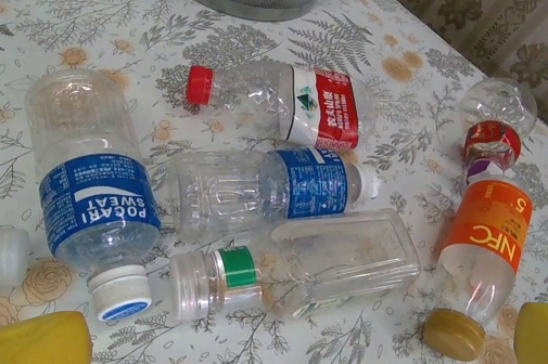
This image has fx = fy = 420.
claw tip to the orange bottle seen at column 478, row 255 distance (cm)	27
fingertips to the Pocari bottle seen at column 93, row 199 along approach axis (cm)	13
end effector tip to the red-capped bottle seen at column 282, row 103 distance (cm)	28
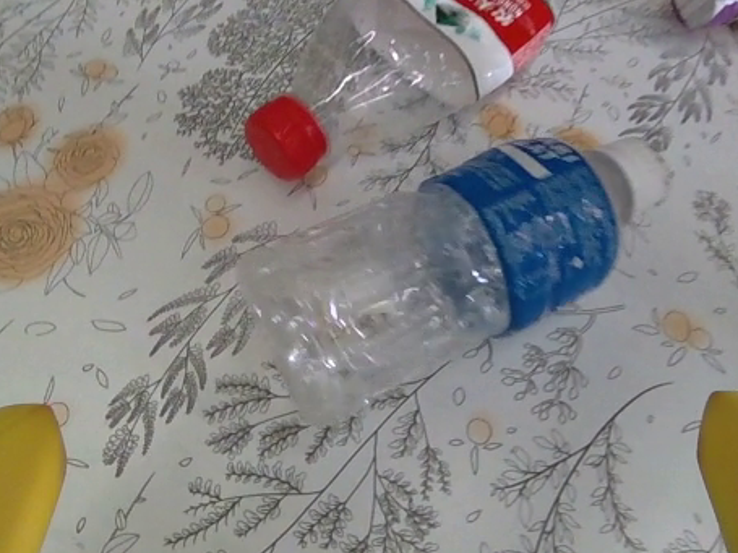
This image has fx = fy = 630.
claw tip to the blue label seen at column 539, row 231 distance (cm)	12
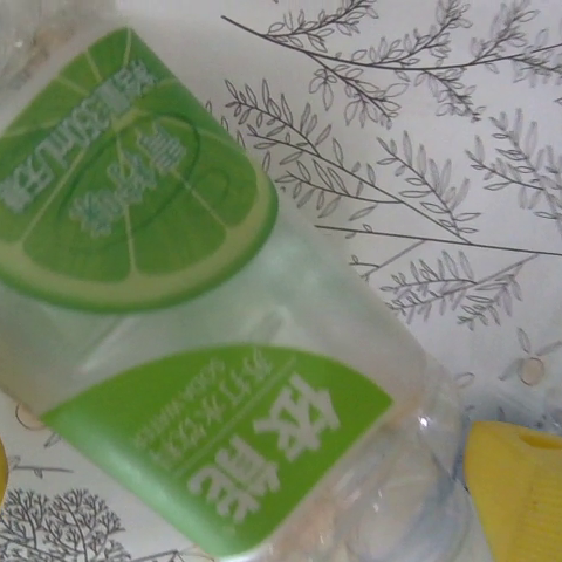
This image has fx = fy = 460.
claw tip to the lime-green label seen at column 138, row 234 distance (cm)	5
